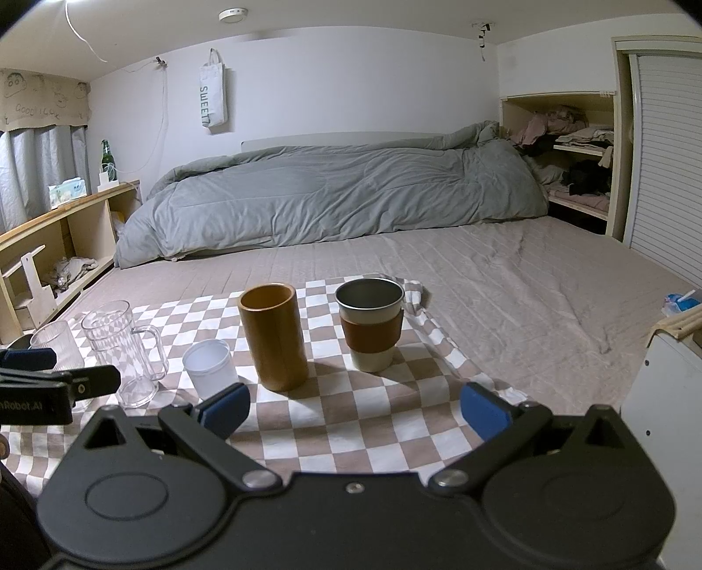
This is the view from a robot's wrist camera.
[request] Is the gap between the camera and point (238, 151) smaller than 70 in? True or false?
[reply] True.
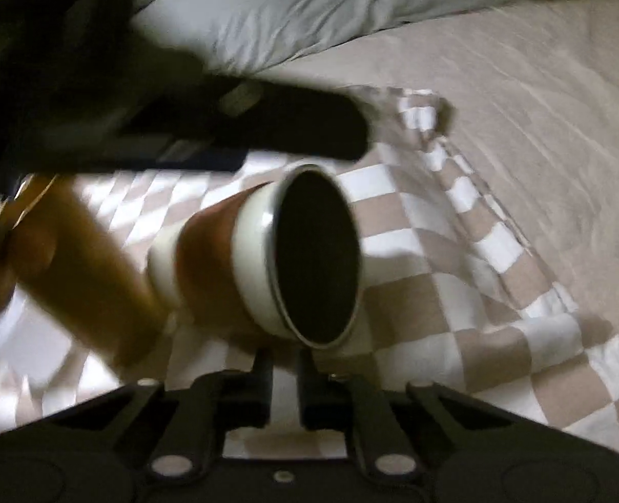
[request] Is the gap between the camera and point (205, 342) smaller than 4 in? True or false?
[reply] False.
